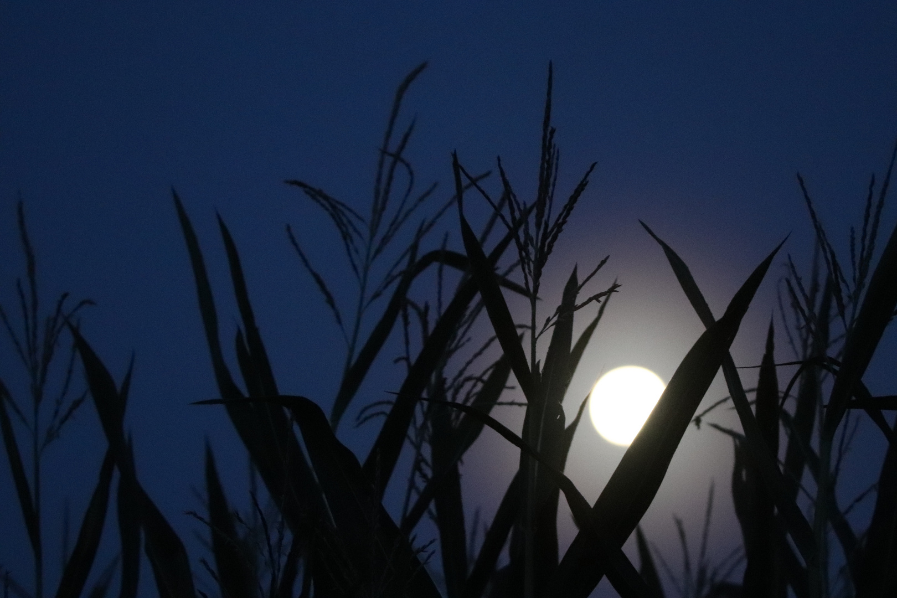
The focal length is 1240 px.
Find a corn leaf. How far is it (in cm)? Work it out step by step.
Position in the image: (253, 418)
Edge pixels: (172, 189), (304, 528)
Size in pixels = √((304 − 172)² + (528 − 189)²) = 364 px
True size ≈ 48.0 cm
Depth = focal length × true size ÷ size in pixels = 1240 × 48.0 ÷ 364 = 163.5 cm
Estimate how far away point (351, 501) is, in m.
1.347
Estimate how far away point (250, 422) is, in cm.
165.0
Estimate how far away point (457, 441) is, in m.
1.679
